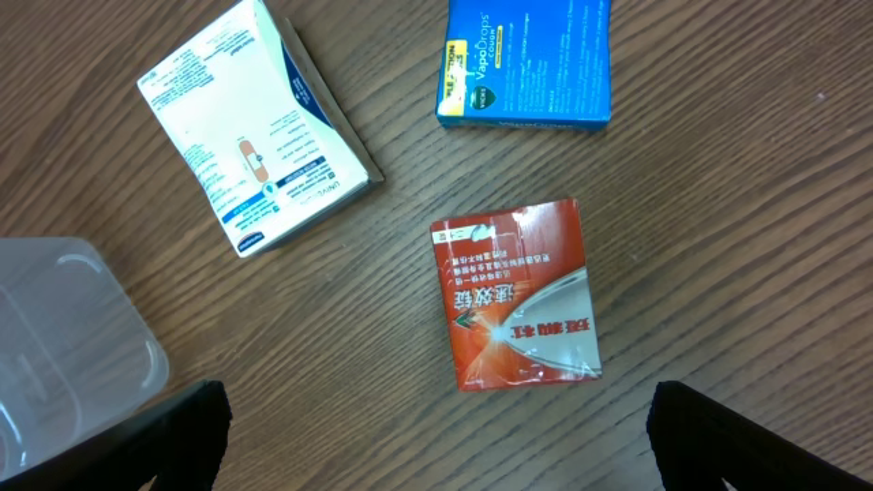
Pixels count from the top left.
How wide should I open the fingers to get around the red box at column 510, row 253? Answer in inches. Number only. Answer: 2.7
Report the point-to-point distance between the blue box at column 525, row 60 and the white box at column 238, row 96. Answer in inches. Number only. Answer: 5.6
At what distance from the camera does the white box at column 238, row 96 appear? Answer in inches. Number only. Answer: 8.7
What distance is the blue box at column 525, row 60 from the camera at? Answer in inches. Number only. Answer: 8.0
